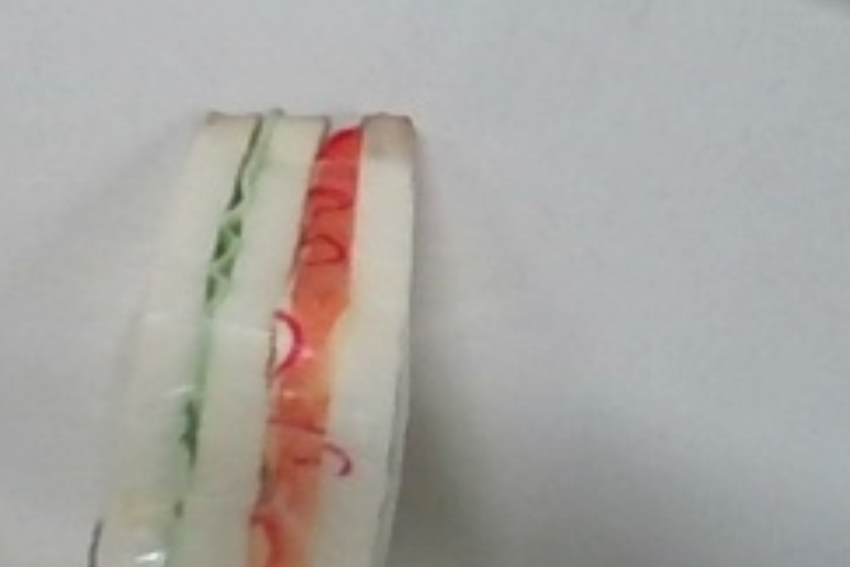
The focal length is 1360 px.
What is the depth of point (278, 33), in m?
0.291
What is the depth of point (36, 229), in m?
0.305
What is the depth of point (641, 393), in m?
0.303
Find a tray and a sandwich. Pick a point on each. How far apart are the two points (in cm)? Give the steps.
Tray: at (788, 400), depth ≈ 30.1 cm
Sandwich: at (257, 453), depth ≈ 23.2 cm
Offset across the image ≈ 11.8 cm
Depth offset = 30.1 - 23.2 = 6.9 cm
Straight-line distance = sqrt(offset across the image^2 + depth offset^2) = sqrt(11.8^2 + 6.9^2) = 13.7 cm
